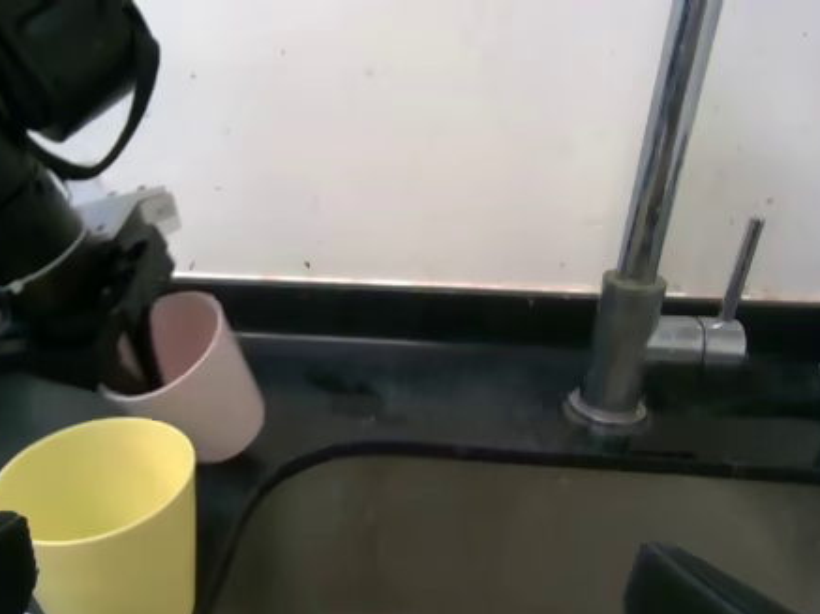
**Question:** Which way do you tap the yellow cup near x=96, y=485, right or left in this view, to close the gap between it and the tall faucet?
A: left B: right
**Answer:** B: right

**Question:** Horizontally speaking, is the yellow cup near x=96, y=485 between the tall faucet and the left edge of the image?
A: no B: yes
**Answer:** B: yes

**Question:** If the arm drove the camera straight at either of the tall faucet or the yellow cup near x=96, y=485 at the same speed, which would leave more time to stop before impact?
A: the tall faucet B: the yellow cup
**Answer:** A: the tall faucet

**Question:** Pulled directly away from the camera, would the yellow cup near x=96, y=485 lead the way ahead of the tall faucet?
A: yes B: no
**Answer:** B: no

